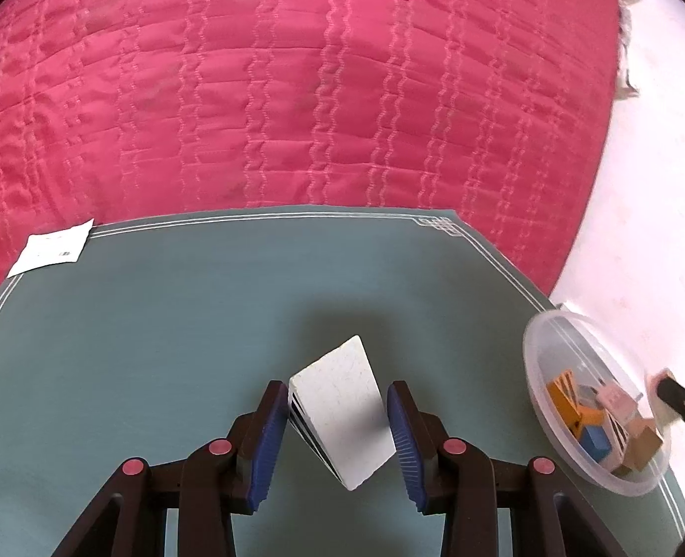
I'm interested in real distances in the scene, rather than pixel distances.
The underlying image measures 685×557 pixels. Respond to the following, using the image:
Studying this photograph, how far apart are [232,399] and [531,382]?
0.743 feet

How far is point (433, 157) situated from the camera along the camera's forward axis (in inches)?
19.53

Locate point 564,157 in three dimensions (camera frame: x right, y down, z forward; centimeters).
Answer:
(52.9, -30.6, 55.1)

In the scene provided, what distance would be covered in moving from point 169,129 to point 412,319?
1.367 feet

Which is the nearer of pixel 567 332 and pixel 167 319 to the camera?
pixel 167 319

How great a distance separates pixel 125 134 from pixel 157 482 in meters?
0.472

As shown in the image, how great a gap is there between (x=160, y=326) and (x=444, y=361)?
255 mm

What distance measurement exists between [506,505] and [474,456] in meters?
0.018

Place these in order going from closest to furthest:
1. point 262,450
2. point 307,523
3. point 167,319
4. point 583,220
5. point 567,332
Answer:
point 262,450
point 307,523
point 167,319
point 567,332
point 583,220

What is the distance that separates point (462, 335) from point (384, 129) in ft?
1.132

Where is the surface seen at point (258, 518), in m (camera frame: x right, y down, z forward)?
(-0.047, 0.133, 0.127)

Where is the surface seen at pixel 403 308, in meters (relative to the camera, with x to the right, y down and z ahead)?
(0.062, 0.030, 0.304)

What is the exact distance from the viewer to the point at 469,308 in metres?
0.321

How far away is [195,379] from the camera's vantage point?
200 mm

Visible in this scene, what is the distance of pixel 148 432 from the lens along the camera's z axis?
15.6 centimetres

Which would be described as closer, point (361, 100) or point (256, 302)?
point (256, 302)

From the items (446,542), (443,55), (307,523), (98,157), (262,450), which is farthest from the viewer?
(443,55)

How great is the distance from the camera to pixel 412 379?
0.230 m

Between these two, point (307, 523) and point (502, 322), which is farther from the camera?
point (502, 322)

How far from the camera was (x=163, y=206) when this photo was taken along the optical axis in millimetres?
410

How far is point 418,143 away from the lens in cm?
47.8

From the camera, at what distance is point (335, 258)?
1.196 feet

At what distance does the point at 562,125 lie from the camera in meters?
0.503
